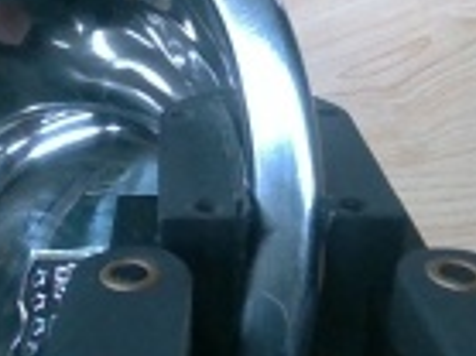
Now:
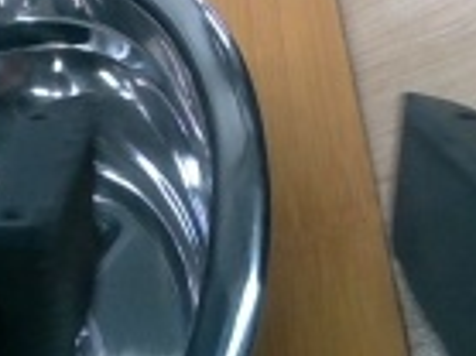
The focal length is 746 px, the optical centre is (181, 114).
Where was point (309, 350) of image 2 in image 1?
out of view
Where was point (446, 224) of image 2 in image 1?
on the gripper
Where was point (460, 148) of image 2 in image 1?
on the gripper
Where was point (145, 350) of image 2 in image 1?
out of view
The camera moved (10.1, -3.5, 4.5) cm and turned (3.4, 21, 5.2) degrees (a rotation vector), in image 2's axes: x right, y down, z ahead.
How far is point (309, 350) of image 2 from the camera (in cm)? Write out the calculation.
In image 1: out of view, so can't triangulate
Depth by eye ≈ 12.5 cm
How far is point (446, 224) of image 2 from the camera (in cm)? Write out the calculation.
In image 1: it moves with the camera, so can't triangulate
Depth by eye ≈ 8.5 cm
